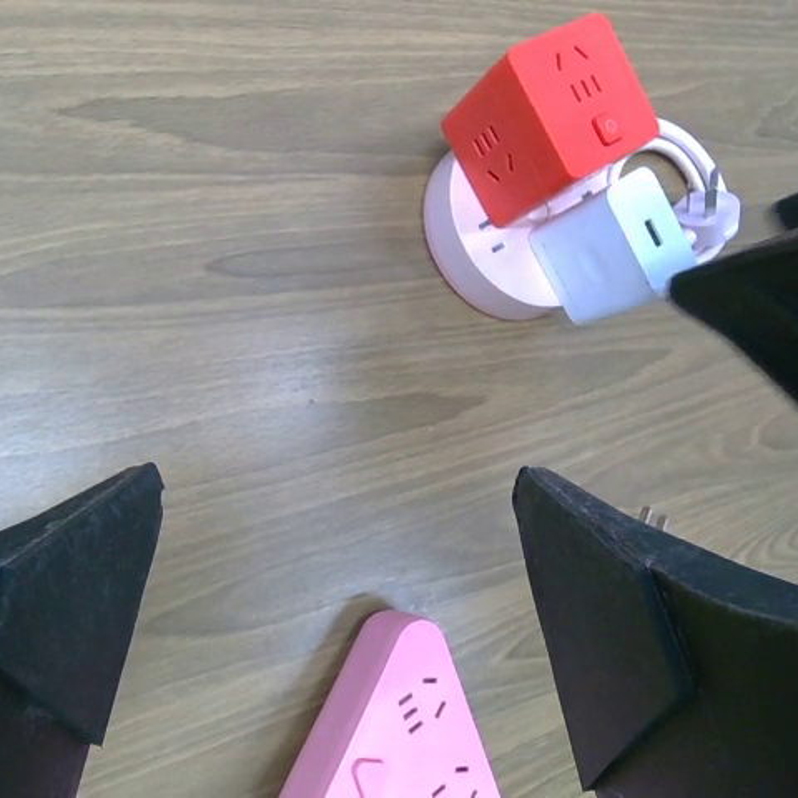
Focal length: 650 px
### Would a person facing the camera need to reach to their right to get the white plug?
no

### If this image were a map with north pointing down, which of the cube at pixel (551, 118) or the white plug would lie further north?
the white plug

